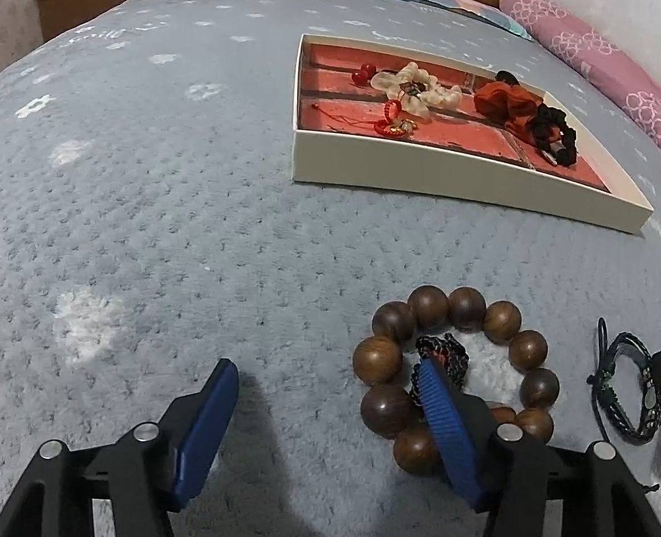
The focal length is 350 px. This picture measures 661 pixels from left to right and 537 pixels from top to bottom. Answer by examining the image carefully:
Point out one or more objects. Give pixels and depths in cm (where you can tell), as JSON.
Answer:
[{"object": "tray", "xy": [440, 166], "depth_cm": 19.6}, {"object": "brown wooden bead bracelet", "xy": [378, 361]}]

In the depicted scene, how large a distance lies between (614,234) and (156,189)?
362 mm

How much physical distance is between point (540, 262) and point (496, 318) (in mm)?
78

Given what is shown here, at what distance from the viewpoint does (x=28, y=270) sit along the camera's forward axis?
0.13 m

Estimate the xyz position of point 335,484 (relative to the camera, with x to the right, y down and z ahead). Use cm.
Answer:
(0.2, 7.6, 10.6)

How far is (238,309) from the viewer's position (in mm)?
144

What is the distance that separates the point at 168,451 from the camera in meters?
0.07

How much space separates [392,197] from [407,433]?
140 millimetres

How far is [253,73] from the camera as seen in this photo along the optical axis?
0.31 m

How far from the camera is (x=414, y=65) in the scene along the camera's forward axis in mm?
292

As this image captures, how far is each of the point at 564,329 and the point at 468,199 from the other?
0.10 m

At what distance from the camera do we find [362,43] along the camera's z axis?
1.094ft

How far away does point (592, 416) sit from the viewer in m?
0.13

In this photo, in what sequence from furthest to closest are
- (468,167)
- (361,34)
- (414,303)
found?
(361,34) > (468,167) > (414,303)

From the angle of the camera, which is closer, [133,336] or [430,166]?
[133,336]

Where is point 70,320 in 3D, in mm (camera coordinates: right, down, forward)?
(-115, 22, 123)

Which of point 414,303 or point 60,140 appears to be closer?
point 414,303

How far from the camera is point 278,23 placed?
498 millimetres
